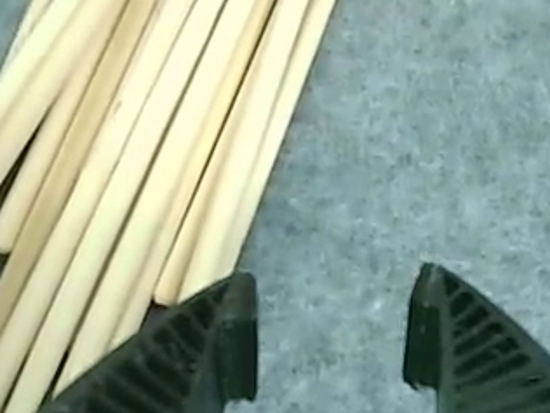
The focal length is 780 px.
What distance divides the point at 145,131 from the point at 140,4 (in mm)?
31

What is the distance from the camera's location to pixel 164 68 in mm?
170

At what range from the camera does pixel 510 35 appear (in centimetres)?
17.7

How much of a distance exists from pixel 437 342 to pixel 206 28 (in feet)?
0.304

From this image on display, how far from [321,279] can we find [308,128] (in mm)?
33

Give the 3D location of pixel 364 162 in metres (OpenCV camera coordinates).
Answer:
(0.020, -0.010, 0.172)

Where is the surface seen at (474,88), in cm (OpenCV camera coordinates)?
(4.5, -2.7, 17.5)

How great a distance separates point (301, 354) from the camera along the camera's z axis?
0.540 ft

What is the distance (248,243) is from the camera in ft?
0.553

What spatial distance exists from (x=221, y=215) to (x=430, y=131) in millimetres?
50

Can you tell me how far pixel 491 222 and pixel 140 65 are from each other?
8.4cm

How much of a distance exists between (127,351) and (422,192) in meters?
0.084

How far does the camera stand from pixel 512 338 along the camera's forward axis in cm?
10.8

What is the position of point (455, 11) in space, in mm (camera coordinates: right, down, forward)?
(42, -45, 178)

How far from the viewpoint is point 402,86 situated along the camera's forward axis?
17.5 cm

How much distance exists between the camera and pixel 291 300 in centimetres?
16.7

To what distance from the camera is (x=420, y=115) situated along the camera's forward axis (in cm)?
17.4

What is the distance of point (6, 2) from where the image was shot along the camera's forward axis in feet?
0.583
